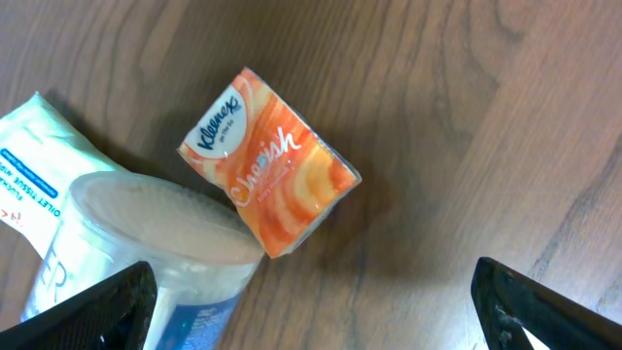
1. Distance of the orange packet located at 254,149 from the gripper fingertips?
The fingertips are 68 mm from the orange packet located at 254,149.
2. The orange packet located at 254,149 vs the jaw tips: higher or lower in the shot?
In the shot, the orange packet located at 254,149 appears higher than the jaw tips.
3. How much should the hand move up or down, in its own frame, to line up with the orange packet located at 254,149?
The gripper's vertical error to the orange packet located at 254,149, expressed in its own frame, is 23 mm up.
